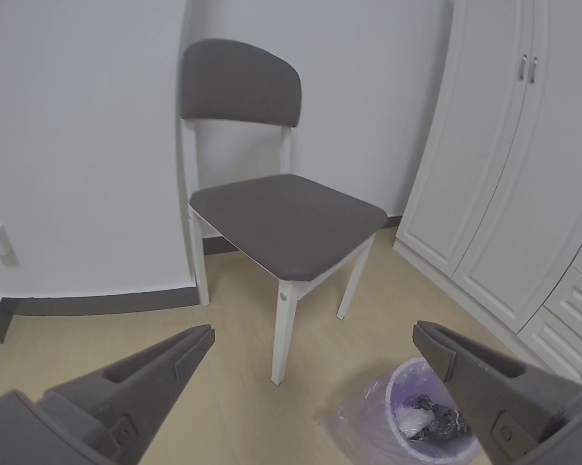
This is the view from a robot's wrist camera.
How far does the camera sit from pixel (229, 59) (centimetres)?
41.5
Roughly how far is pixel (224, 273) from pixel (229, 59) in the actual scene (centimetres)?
75.7
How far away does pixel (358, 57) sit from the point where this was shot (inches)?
29.4
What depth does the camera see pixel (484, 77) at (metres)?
0.548
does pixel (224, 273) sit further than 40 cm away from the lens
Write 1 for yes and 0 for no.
1
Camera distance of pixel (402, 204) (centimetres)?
138.0
